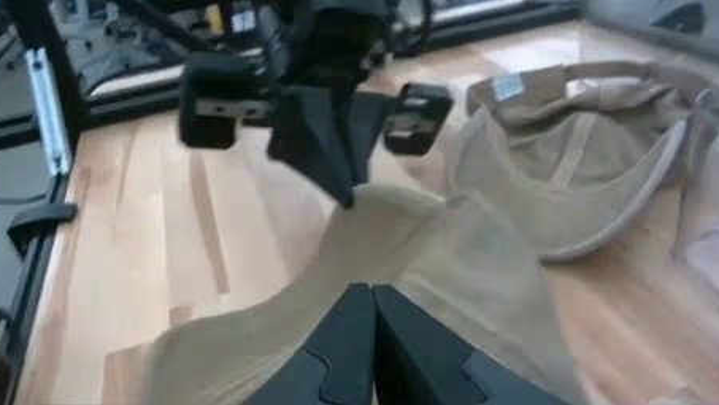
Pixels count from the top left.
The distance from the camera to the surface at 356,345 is 0.08 meters.
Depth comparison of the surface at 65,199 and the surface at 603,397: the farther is the surface at 65,199.
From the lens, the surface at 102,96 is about 0.68 meters away.
